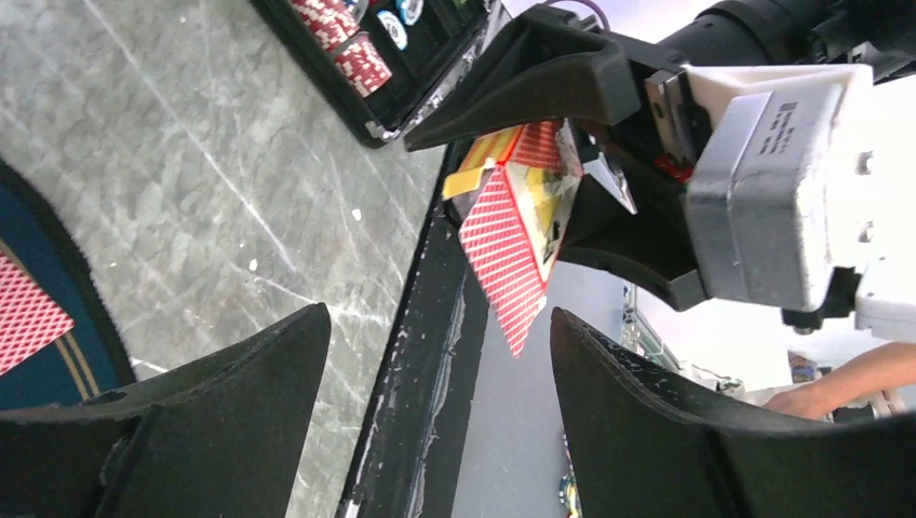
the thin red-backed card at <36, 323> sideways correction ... 7.8 inches to the left
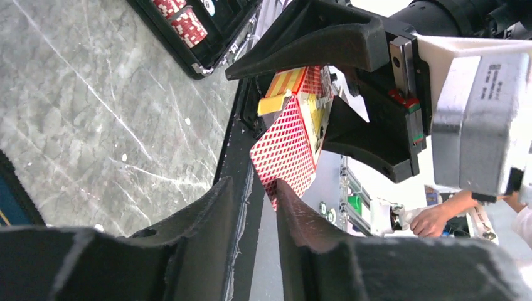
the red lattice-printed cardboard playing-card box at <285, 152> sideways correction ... 0.7 inches to the right
